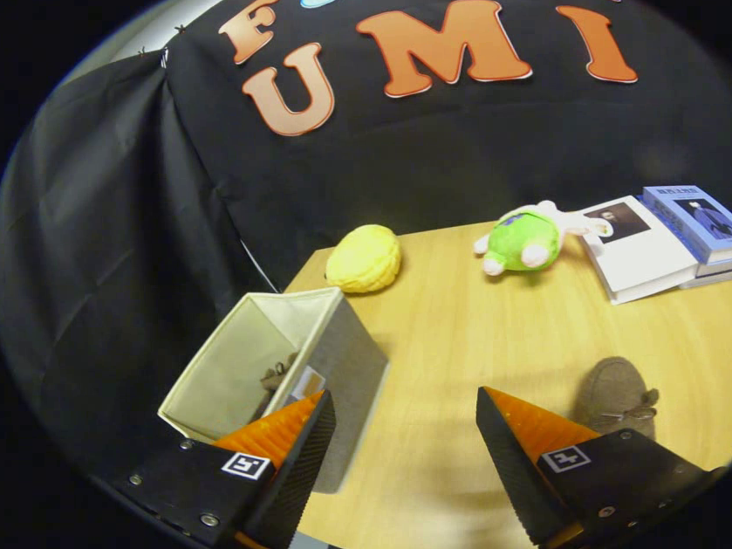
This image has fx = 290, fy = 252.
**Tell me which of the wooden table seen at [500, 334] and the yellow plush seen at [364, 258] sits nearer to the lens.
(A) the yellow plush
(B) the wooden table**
(B) the wooden table

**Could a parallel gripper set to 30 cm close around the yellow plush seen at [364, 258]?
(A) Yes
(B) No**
(A) Yes

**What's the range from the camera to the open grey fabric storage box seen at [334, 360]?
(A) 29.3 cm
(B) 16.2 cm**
(A) 29.3 cm

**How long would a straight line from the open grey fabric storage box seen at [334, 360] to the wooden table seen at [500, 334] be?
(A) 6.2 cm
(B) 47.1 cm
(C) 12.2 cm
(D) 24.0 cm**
(D) 24.0 cm

